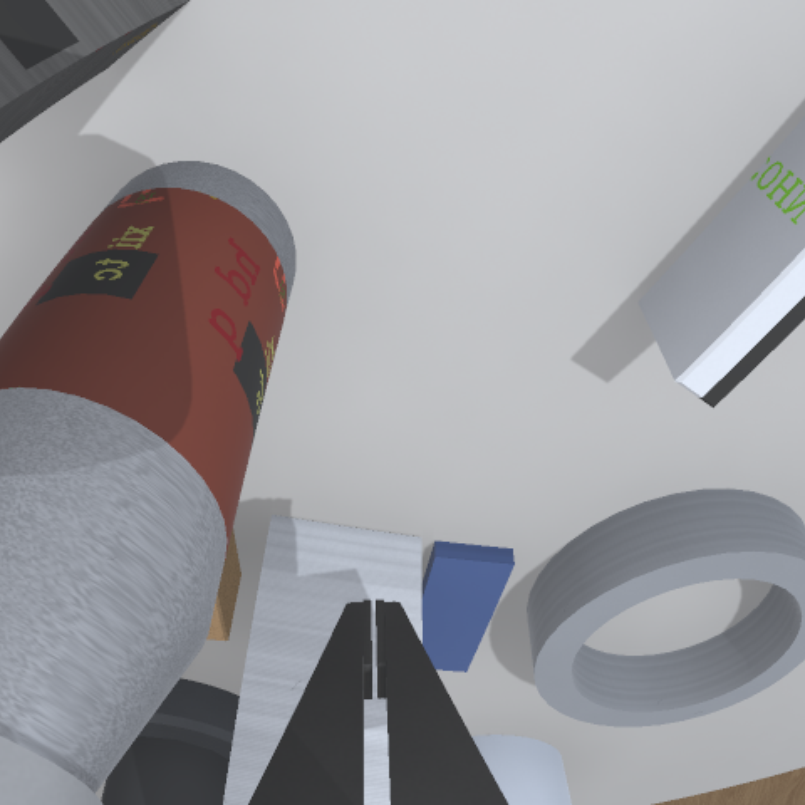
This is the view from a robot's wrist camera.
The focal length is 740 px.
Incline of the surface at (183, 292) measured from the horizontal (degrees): 90
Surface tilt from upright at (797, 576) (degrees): 90
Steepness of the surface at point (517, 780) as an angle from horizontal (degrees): 85
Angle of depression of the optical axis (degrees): 52
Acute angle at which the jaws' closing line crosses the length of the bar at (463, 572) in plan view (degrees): 82
